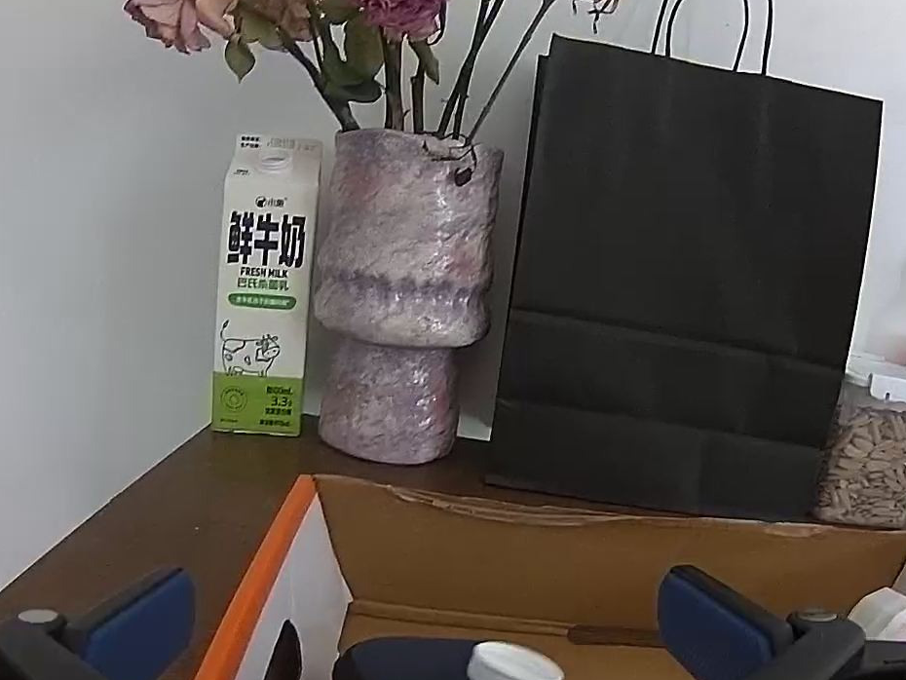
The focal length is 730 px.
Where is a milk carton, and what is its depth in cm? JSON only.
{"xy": [274, 178], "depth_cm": 52.5}
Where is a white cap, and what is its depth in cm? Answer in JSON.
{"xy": [517, 675], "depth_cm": 21.3}
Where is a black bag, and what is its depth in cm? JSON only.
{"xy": [696, 208], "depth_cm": 47.9}
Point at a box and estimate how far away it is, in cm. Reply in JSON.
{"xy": [355, 560], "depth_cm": 34.0}
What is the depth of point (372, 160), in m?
0.48
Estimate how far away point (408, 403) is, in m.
0.54
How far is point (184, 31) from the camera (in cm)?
38.2
